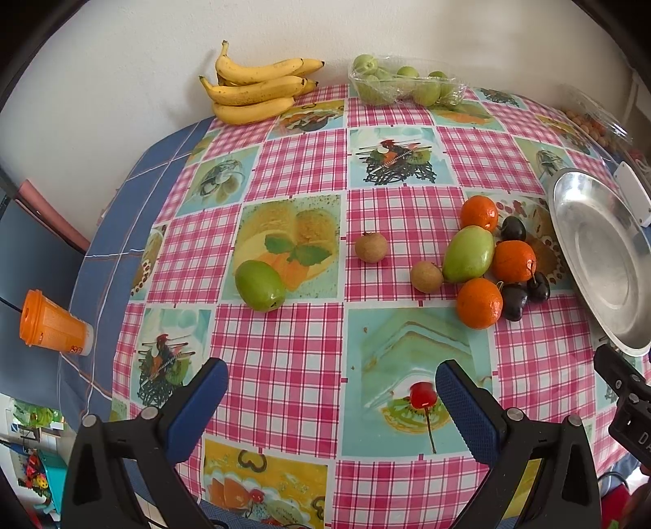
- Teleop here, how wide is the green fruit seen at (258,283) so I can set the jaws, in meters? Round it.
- About 0.04 m.
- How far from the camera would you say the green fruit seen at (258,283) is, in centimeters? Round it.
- About 19 cm.
